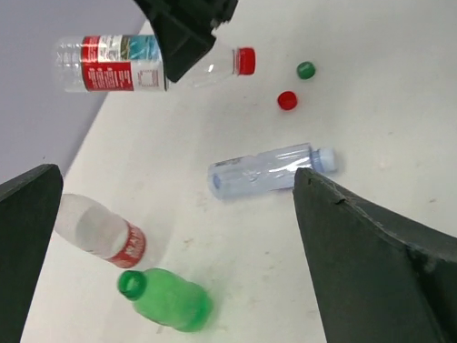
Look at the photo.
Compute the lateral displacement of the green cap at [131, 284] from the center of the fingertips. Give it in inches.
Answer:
2.3 in to the left
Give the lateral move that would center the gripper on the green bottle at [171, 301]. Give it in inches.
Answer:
0.6 in to the left
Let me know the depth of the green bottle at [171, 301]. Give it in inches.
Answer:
approx. 17.5 in
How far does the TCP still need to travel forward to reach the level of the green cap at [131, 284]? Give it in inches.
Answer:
approx. 2.3 in
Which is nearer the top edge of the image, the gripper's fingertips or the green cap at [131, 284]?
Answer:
the gripper's fingertips
